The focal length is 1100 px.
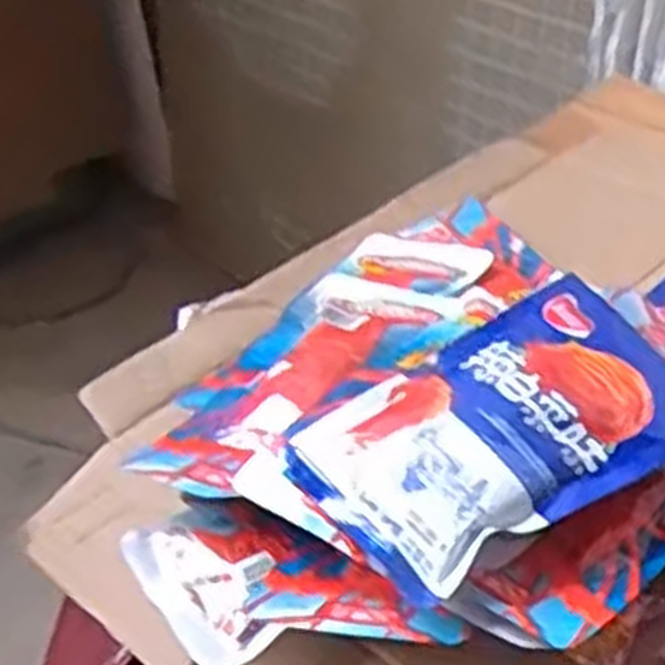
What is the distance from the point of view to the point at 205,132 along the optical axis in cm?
149.1

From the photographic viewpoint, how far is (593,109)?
2.846 ft

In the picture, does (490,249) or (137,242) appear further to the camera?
(137,242)

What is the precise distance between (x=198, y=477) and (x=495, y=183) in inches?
13.75

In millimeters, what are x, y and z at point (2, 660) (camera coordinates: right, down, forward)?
(-337, 339, 1169)

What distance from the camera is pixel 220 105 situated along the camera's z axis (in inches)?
57.70

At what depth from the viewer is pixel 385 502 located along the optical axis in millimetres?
473

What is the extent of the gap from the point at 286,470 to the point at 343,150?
110.0cm

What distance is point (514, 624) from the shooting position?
43.0 cm

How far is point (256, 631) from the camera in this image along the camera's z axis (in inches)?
19.42

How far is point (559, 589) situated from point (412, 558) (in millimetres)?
64

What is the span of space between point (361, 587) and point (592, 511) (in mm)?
110

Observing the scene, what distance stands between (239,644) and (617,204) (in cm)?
43.2

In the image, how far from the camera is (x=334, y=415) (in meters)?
0.517

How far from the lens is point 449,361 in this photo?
537mm

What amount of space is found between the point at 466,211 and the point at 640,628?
34.4 cm

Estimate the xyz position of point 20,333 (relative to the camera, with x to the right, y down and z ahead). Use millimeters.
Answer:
(-413, 6, 1570)

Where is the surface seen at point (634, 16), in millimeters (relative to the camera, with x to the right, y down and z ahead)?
(258, -268, 940)

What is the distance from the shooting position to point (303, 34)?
148.5 centimetres
